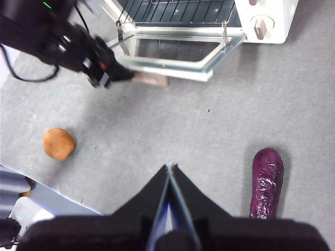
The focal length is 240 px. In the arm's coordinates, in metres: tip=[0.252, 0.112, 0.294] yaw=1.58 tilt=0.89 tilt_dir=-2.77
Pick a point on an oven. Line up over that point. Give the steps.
Oven: pixel (261, 18)
Going straight down, the gripper lands at: (243, 213)
Gap right in the image ≈ 0.077 m
Gap up in the image ≈ 0.273 m
Image right, in the arm's axes = (cos(yaw), sin(yaw)) = (cos(1.58), sin(1.58)) = (-0.009, 1.000)
Image up, in the arm's axes = (-sin(yaw), cos(yaw)) = (-1.000, -0.009)
Move = gap right × image right + gap up × image up = 0.077 × (-0.009, 1.000) + 0.273 × (-1.000, -0.009) = (-0.274, 0.075) m
New position = tip + move = (0.252, 0.112) + (-0.274, 0.075) = (-0.022, 0.187) m
Distance to move = √((-0.274)² + 0.075²) = 0.284 m
Already lined up (within 0.02 m)? 0.284 ≥ 0.02, so no
